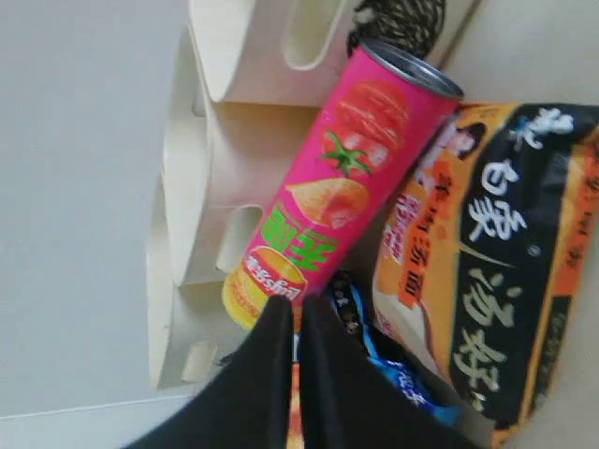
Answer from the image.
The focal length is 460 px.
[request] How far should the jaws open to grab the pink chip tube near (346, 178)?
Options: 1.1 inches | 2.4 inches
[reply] 2.4 inches
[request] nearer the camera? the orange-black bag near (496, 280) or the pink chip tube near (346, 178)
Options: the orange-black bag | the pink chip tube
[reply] the orange-black bag
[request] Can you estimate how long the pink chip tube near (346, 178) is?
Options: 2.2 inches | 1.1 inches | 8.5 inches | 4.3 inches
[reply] 8.5 inches
